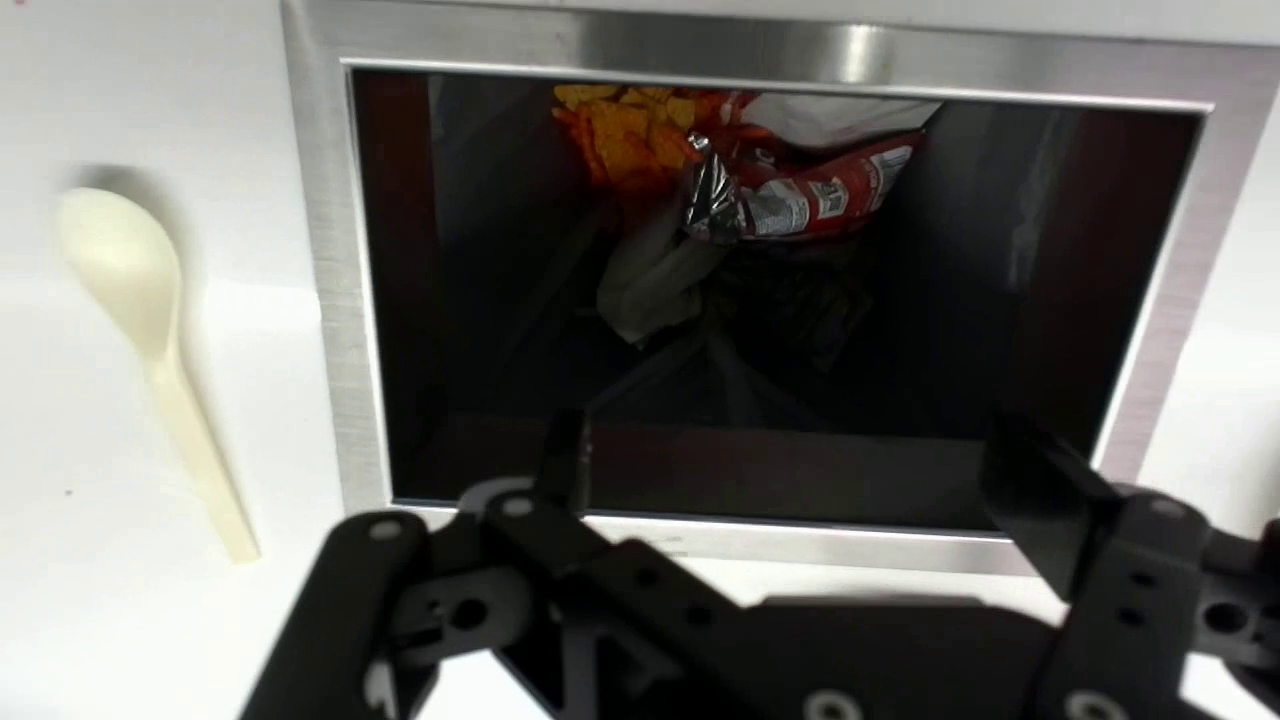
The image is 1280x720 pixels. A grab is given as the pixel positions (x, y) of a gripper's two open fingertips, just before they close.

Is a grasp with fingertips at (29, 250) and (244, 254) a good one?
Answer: Yes

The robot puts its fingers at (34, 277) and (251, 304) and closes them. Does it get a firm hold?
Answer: Yes

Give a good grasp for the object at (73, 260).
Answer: [[126, 375], [226, 381]]

